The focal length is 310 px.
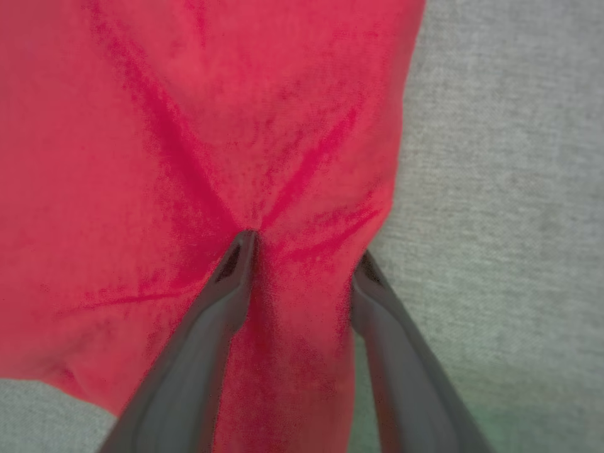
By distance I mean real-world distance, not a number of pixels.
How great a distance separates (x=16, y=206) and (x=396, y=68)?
150mm

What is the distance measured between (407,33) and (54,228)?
0.469 feet

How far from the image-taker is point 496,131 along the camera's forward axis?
0.09 m

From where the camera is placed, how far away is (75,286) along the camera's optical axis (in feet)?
0.37

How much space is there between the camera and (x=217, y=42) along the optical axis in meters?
0.11

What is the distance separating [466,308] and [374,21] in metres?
0.09

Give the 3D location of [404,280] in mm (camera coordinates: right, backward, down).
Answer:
(31, -93, 16)

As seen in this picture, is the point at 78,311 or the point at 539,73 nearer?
the point at 539,73

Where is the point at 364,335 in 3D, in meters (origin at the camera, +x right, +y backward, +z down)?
(0.017, -0.082, 0.029)

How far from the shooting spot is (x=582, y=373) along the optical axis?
0.09 meters

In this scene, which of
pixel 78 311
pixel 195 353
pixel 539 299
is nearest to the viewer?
pixel 195 353

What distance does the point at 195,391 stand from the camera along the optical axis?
2.42 inches

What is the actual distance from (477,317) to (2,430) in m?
0.18

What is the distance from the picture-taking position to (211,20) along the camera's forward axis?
0.11 meters

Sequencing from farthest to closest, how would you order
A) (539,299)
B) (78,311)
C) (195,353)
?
(78,311) → (539,299) → (195,353)

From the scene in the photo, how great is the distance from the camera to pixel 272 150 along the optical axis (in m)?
0.10

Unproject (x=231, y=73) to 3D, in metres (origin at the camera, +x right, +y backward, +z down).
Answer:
(-0.024, -0.104, -0.052)

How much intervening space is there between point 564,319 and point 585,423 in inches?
1.22

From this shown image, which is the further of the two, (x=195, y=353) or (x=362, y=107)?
(x=362, y=107)

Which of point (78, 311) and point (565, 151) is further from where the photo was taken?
point (78, 311)

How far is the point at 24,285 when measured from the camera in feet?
0.38

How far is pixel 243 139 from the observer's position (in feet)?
0.34
